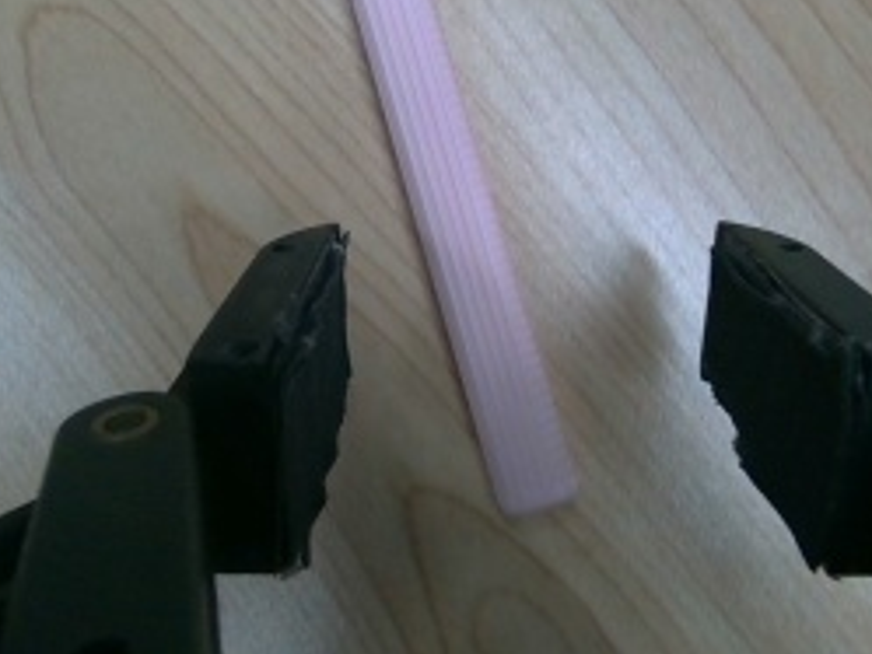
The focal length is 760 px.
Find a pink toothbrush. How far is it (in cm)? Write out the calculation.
Pixel: (439, 169)
Opposite edges: (401, 172), (474, 150)
Size in pixels = √((474 − 401)² + (172 − 150)²) = 76 px
Physical size ≈ 1.2 cm
Depth = focal length × physical size ÷ size in pixels = 760 × 1.2 ÷ 76 = 12.0 cm
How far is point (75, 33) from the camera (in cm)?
12.6
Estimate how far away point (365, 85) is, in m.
0.126
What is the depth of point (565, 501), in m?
0.122
